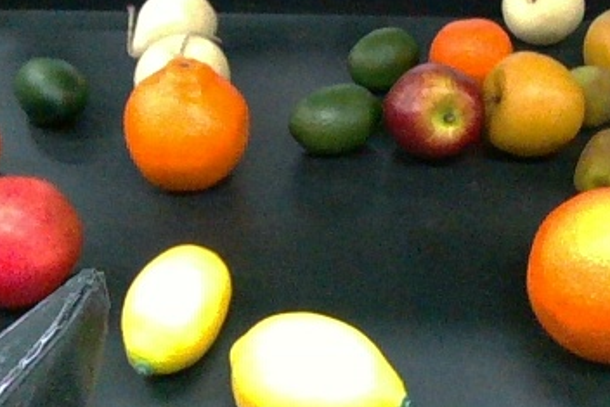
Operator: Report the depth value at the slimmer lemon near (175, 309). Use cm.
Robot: 39 cm
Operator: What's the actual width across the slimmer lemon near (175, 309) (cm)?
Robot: 6 cm
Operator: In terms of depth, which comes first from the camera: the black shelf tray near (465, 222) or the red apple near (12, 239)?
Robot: the red apple
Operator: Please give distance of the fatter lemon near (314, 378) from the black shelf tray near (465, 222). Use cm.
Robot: 23 cm
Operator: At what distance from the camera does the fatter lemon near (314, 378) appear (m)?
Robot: 0.34 m
